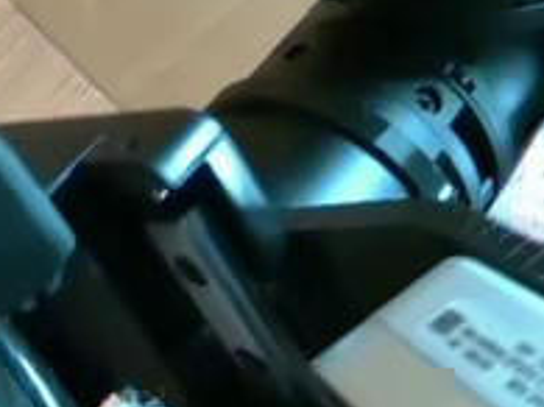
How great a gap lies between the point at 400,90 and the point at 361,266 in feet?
0.177

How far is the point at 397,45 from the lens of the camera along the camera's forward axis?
0.184 meters

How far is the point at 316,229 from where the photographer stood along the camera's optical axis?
0.138 meters

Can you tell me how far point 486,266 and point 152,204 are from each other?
4.6 centimetres

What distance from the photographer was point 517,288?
0.111 metres

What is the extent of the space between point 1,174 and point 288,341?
6.0 centimetres

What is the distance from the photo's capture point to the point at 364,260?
5.32 inches

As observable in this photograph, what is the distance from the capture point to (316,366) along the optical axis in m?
0.117

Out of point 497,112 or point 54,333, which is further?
point 497,112

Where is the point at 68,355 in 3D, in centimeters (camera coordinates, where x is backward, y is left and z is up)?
(-16.7, 3.8, -2.8)

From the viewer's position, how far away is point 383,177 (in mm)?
170

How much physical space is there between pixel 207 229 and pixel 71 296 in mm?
34

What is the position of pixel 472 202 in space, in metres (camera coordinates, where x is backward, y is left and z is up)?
(-0.185, -0.038, 0.001)

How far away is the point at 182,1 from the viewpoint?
934mm

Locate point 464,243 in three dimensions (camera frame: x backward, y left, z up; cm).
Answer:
(-12.0, -2.3, -0.5)

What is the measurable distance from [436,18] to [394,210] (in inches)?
2.26

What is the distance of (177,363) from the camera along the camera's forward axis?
0.502 feet

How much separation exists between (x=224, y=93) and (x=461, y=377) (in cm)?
9.4

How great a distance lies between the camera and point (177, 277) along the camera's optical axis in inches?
5.69
